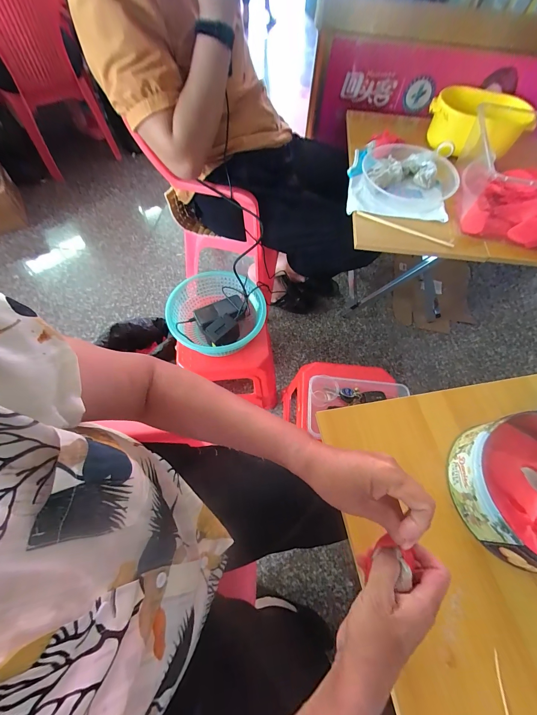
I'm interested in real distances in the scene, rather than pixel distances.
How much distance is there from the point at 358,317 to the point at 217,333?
27.57 inches

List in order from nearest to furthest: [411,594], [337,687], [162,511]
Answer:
[337,687] < [411,594] < [162,511]

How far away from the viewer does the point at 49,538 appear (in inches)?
7.37

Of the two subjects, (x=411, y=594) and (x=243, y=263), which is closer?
(x=411, y=594)

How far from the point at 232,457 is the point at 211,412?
0.20m

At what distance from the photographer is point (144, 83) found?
53.6 cm

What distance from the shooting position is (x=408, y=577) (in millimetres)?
266

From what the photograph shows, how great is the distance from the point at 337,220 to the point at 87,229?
128.8 centimetres

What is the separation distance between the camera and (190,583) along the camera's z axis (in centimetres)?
31.9

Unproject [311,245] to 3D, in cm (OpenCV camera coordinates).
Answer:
(12.9, -33.5, 85.7)

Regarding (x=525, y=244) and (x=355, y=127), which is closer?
(x=525, y=244)

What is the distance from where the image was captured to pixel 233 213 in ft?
2.50

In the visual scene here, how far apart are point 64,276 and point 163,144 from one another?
0.95 metres

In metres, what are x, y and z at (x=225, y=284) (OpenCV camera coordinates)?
(-0.117, -0.202, 0.791)

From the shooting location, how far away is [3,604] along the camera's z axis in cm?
16.1

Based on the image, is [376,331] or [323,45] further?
[376,331]

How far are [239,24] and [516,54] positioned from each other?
3.517 feet

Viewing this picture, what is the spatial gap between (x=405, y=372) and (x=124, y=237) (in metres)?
1.40

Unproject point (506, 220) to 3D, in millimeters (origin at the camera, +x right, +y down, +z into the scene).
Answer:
(559, -322, 677)

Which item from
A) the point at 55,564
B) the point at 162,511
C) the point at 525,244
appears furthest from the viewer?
the point at 525,244

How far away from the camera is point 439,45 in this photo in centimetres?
93.5

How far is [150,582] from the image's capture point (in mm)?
281

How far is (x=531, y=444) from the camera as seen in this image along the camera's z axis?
425 mm
